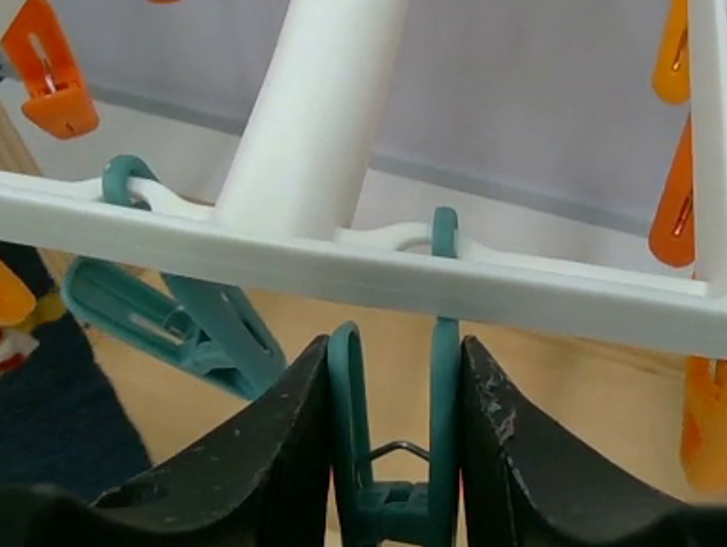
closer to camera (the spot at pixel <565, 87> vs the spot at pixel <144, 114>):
the spot at pixel <565, 87>
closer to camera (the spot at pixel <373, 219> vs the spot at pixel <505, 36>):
the spot at pixel <505, 36>
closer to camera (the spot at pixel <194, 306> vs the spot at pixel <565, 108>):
the spot at pixel <194, 306>
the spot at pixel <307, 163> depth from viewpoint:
13.1 cm
